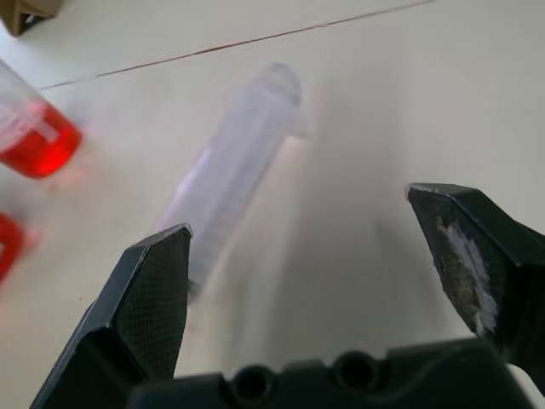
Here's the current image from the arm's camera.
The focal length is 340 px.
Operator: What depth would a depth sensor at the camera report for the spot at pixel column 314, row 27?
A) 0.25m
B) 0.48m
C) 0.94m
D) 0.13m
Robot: A)
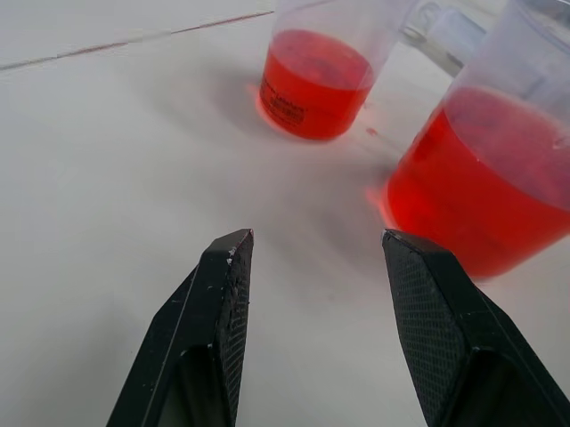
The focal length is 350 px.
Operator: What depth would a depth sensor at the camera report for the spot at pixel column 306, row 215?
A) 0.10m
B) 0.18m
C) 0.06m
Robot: B)
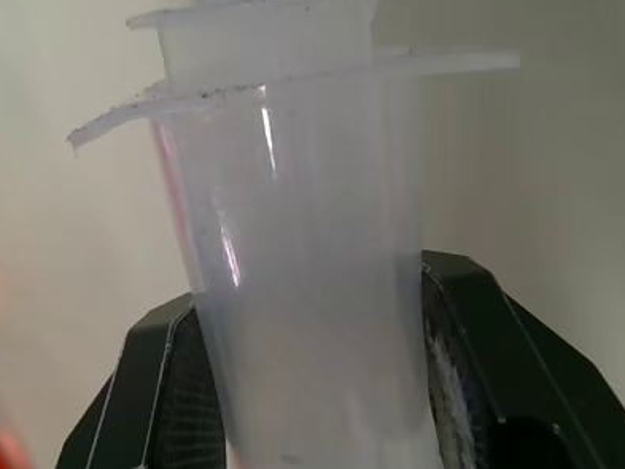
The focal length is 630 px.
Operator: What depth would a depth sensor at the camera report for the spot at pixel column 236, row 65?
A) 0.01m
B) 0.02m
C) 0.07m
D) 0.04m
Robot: C)
